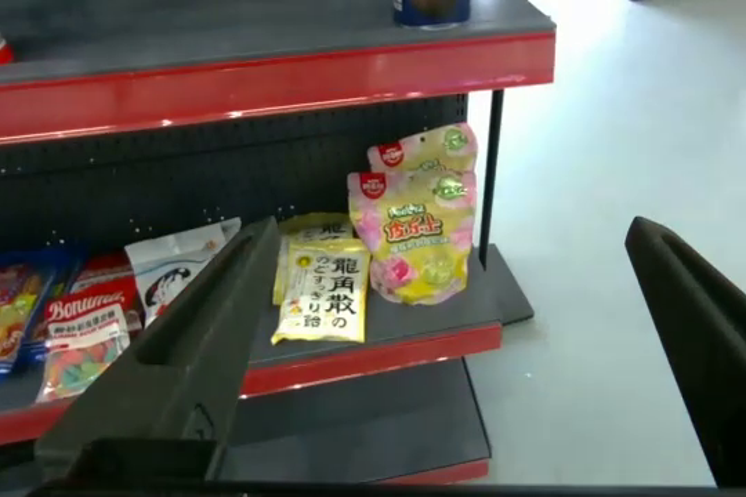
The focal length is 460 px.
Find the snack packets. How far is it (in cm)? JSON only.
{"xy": [328, 283], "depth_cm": 70.1}
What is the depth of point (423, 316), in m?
0.687
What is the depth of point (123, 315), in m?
0.646
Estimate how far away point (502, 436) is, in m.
1.079
